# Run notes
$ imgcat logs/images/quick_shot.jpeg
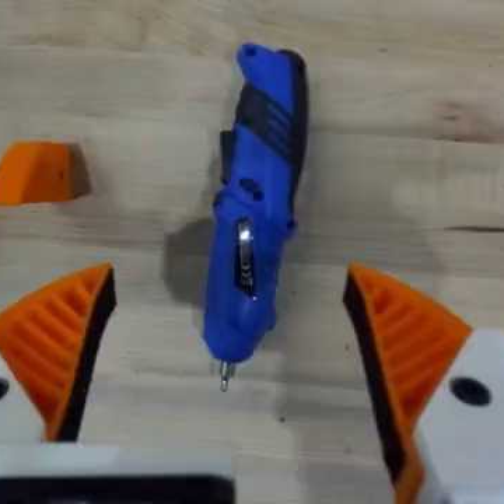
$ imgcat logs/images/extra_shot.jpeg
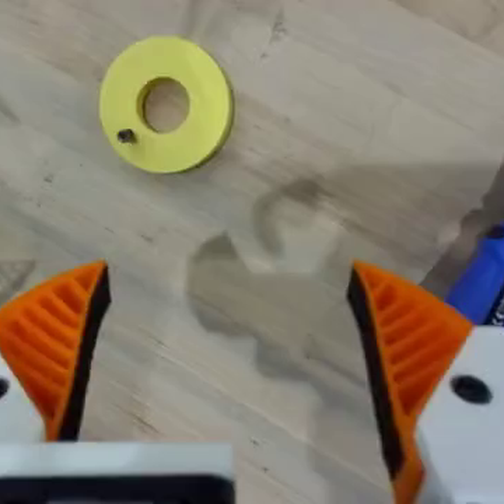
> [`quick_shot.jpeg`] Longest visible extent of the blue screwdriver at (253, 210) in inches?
8.8 in.
